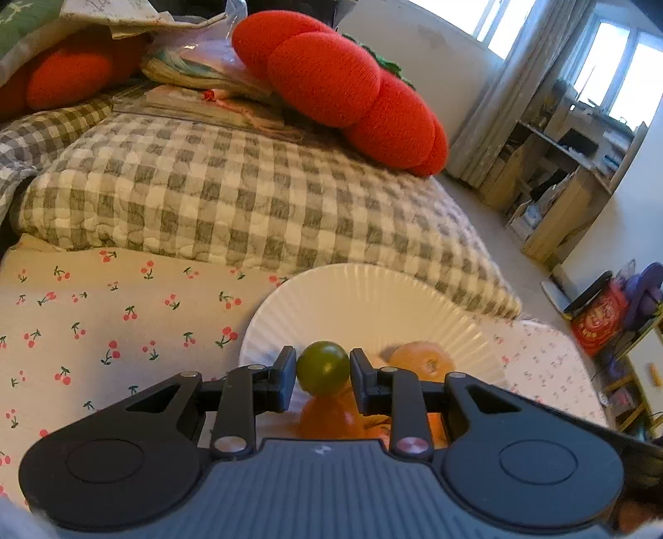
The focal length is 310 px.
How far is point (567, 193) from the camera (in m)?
1.317
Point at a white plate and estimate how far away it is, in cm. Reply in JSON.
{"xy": [376, 309], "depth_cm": 24.5}
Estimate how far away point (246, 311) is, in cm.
23.2
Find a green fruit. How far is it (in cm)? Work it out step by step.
Position in the image: (323, 365)
Edge pixels: (320, 341), (325, 395)
Size in the image = √((325 - 320)² + (395 - 341)²) = 54 px
Actual size ≈ 2.7 cm
Depth = focal length · actual size / size in the image = 310 · 2.7 / 54 = 15.5 cm
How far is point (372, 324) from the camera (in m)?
0.241
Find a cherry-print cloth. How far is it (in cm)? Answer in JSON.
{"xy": [97, 326], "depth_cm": 17.8}
